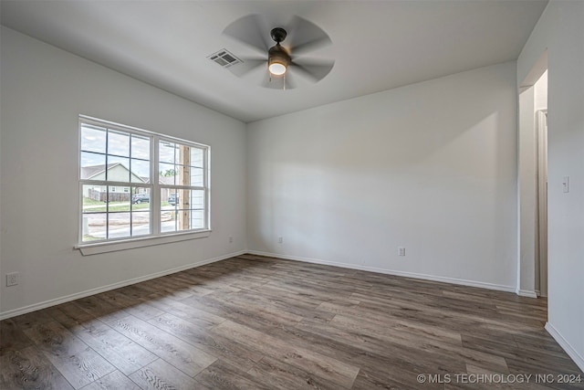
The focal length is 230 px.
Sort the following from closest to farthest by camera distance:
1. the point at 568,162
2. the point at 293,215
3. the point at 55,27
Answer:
the point at 568,162 < the point at 55,27 < the point at 293,215

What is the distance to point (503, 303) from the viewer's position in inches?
99.6

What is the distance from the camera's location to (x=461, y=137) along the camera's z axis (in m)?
3.12

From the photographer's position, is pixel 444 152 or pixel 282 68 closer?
pixel 282 68

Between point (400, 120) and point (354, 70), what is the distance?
107cm

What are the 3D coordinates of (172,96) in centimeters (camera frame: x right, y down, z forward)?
(-190, -156, 371)

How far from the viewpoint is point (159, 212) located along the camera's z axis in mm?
3590

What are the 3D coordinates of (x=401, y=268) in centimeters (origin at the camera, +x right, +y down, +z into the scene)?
(163, 111, 350)

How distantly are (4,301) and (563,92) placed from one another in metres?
5.12

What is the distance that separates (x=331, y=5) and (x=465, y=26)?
1354mm

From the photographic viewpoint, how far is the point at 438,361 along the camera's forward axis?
164 centimetres

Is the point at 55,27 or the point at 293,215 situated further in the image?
the point at 293,215

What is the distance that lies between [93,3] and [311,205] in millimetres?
3598

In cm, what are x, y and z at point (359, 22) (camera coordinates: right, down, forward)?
(63, -163, 221)

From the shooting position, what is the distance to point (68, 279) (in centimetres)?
265

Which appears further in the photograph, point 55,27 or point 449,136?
point 449,136

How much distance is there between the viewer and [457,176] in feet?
10.3

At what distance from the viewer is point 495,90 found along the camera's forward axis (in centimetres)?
293

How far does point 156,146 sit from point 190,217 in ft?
4.31

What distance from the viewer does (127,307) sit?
250 centimetres

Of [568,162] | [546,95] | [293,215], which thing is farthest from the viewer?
[293,215]

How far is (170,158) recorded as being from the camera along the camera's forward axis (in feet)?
12.5

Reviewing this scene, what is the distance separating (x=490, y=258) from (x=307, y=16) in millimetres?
3488
